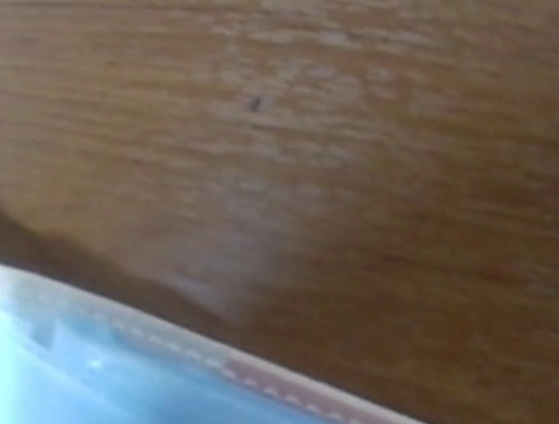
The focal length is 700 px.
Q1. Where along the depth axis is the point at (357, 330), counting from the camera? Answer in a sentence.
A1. I'd estimate 3 in.

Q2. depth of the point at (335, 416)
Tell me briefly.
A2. 3 in or so.

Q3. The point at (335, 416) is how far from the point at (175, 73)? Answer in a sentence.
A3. They're about 2 in apart.

